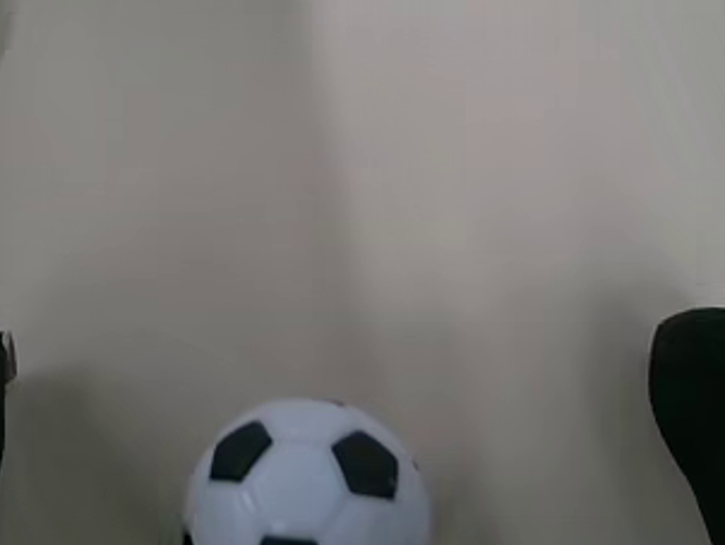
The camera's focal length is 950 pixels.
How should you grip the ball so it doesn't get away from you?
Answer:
Close the jaws slowly and evenly on opposite sides around its middle, since it's round and could roll.
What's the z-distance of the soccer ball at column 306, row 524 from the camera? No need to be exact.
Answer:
8 cm.
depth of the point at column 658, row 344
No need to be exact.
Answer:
10 cm.
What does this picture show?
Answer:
It shows a black and white soccer ball, partly out of frame, against a plain pale surface, with dark gripper parts at the sides.
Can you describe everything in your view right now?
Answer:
A white ball with black pentagon patches sits at the bottom of my view, partly cut off by the edge of the frame. Behind it is a plain, pale grey surface with soft shadows across it. Dark shapes that look like parts of my gripper poke in at the left and right edges.
